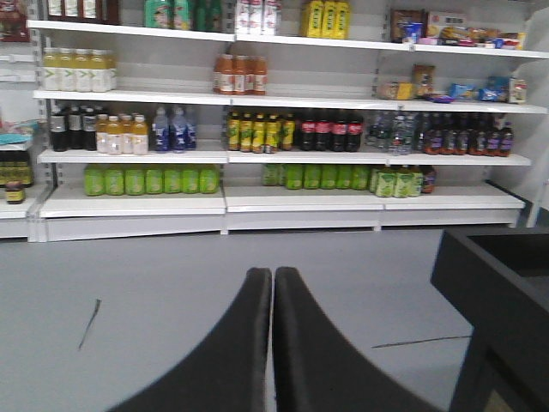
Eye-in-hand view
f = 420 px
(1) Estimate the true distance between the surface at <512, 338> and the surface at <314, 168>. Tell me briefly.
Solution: Close to 2.02 meters.
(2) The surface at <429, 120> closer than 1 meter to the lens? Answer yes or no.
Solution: No.
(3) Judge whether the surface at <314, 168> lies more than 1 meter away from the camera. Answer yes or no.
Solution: Yes.
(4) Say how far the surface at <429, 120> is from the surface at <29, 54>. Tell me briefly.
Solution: Somewhere around 2.23 meters.
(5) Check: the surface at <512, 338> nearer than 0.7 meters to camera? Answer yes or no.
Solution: Yes.
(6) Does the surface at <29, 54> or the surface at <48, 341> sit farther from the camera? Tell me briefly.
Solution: The surface at <29, 54>, by depth.
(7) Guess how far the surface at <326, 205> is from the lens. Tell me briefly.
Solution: Maybe 2.39 meters.
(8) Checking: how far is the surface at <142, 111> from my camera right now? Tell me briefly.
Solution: Close to 2.33 meters.
